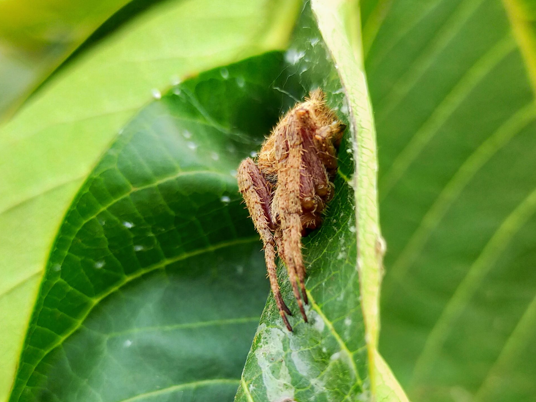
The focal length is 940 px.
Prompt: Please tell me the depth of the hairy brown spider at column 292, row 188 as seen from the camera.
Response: Approx. 3.3 inches

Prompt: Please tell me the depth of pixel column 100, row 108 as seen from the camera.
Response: Approx. 3.9 inches

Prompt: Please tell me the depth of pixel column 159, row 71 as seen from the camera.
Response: Approx. 3.9 inches

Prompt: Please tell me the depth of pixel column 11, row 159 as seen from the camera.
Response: Approx. 3.8 inches

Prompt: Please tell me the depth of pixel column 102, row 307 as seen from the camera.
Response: Approx. 3.4 inches

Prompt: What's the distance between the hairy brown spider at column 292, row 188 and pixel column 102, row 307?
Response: Approx. 0.8 inches

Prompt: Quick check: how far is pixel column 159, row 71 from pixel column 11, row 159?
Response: Approx. 0.7 inches

